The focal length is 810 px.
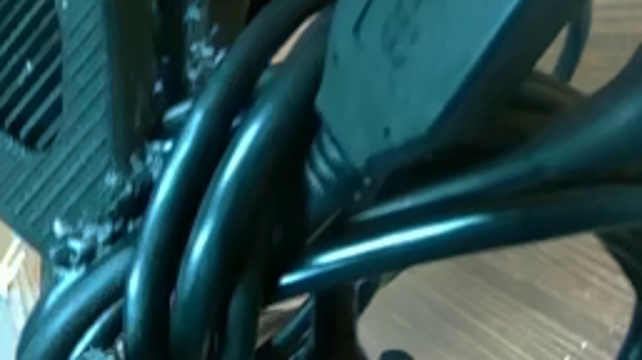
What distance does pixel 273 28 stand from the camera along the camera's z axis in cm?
9.7

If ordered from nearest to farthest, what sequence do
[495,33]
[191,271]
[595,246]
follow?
[495,33] < [191,271] < [595,246]

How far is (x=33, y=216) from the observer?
99 mm

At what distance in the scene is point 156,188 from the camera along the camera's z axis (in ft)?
0.305

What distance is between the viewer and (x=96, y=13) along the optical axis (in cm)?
10.0

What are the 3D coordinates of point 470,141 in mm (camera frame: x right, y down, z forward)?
(15, -4, 84)

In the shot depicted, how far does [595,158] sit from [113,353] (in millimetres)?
56

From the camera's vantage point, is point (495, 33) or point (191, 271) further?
point (191, 271)

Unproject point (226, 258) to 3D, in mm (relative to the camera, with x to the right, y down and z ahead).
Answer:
(-11, 9, 92)

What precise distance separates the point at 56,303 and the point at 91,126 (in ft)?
0.070

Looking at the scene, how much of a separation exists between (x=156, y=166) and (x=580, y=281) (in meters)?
0.335

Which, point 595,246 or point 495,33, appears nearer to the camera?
point 495,33

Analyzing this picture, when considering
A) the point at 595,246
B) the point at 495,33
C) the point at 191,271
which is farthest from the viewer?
the point at 595,246

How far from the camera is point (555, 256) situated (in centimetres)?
41.0

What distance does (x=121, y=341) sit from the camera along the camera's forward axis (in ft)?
0.313

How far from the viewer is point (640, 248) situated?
0.102m

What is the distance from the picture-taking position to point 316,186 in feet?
0.307

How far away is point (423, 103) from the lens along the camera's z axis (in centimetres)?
7.8

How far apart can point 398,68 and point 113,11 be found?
4.1cm

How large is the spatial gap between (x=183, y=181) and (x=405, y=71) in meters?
0.029

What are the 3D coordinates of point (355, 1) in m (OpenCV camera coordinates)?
(0.003, -0.018, 0.082)

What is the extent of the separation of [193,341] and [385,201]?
0.089ft
